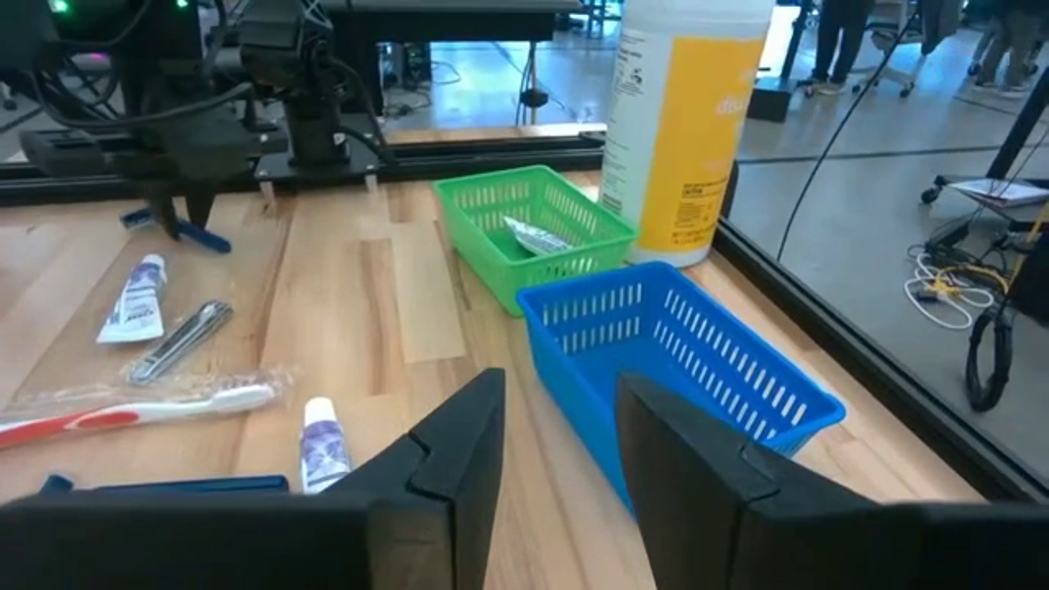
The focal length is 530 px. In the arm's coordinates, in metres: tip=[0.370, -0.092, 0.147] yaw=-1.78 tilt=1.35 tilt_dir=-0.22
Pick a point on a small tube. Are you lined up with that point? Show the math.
Small tube: pixel (325, 459)
Going straight down, the gripper lands: below the image
Error right in the image ≈ -0.102 m
Error up in the image ≈ 0.095 m
Image right, in the arm's axes = (cos(yaw), sin(yaw)) = (cos(-1.78), sin(-1.78)) = (-0.208, -0.978)
Image up, in the arm's axes = (-sin(yaw), cos(yaw)) = (0.978, -0.208)
Move = error right · image right + error up · image up = -0.102 · (-0.208, -0.978) + 0.095 · (0.978, -0.208) = (0.114, 0.080) m
Goal = tip + move = (0.370, -0.092) + (0.114, 0.080) = (0.484, -0.012) m
Length of the move = √(0.114² + 0.080²) = 0.139 m
Lined up (within 0.02 m)? 0.139 ≥ 0.02, so no
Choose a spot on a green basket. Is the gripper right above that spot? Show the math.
Green basket: pixel (530, 195)
Going straight down, the gripper lands: below the image
Error right in the image ≈ 0.003 m
Error up in the image ≈ 0.389 m
Image right, in the arm's axes = (cos(yaw), sin(yaw)) = (cos(-1.78), sin(-1.78)) = (-0.208, -0.978)
Image up, in the arm's axes = (-sin(yaw), cos(yaw)) = (0.978, -0.208)
Move = error right · image right + error up · image up = 0.003 · (-0.208, -0.978) + 0.389 · (0.978, -0.208) = (0.380, -0.084) m
Goal = tip + move = (0.370, -0.092) + (0.380, -0.084) = (0.750, -0.176) m
Length of the move = √(0.380² + (-0.084)²) = 0.389 m
Lined up (within 0.02 m)? 0.389 ≥ 0.02, so no
